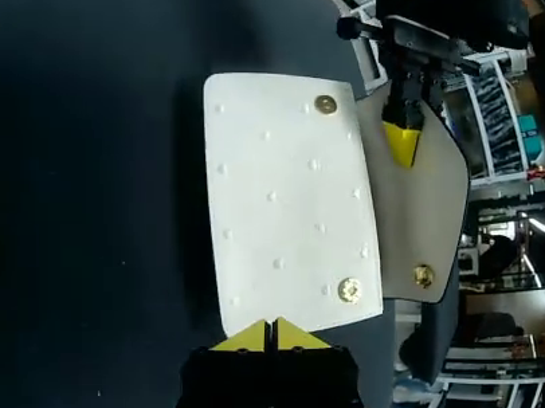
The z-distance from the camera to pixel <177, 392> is 18.7 centimeters.
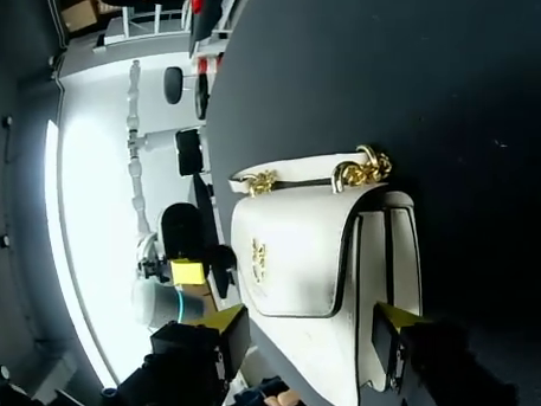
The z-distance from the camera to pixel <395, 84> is 11.3 centimeters.
